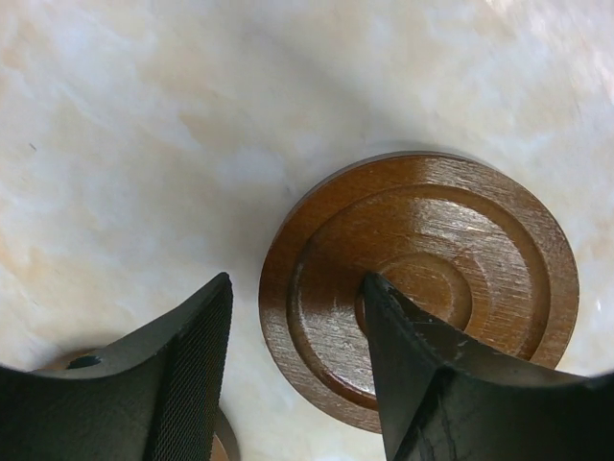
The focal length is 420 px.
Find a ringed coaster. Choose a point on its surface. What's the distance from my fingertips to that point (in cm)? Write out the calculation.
Where the fingertips would meet: pixel (297, 284), depth ≈ 14.9 cm
Ringed coaster: pixel (460, 259), depth ≈ 14.1 cm
Ahead = object depth - fingertip depth = 14.1 - 14.9 = -0.8 cm
Right of the fingertips ≈ 5.5 cm
Down from the fingertips ≈ -0.9 cm
Straight-line distance = sqrt(ahead^2 + right^2 + down^2) = sqrt((-0.8)^2 + 5.5^2 + (-0.9)^2) = 5.6 cm
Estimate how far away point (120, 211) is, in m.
0.159
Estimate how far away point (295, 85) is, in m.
0.138
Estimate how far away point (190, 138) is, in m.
0.147
